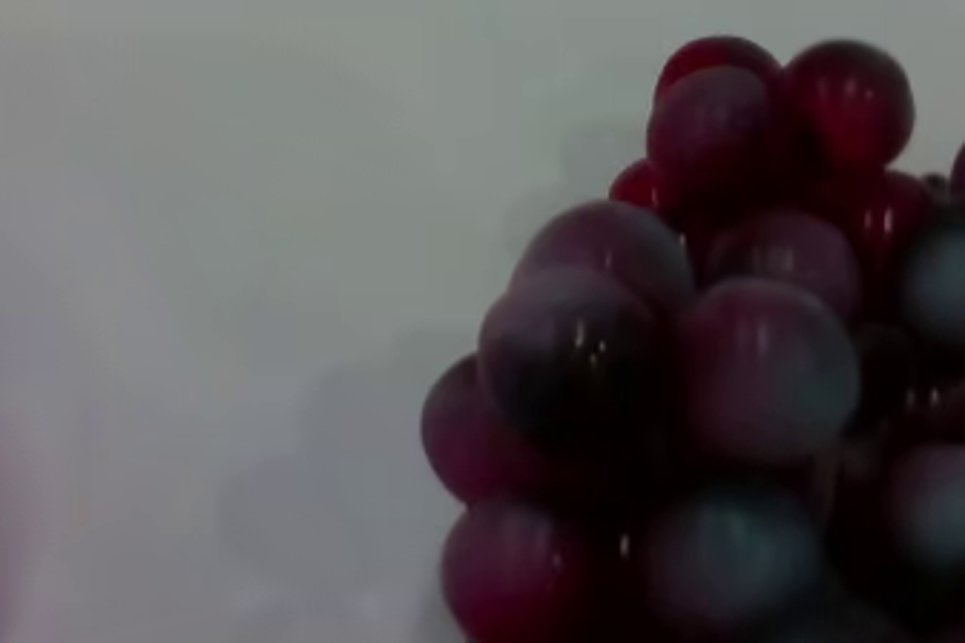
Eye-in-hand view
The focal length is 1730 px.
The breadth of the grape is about 0.018 m.
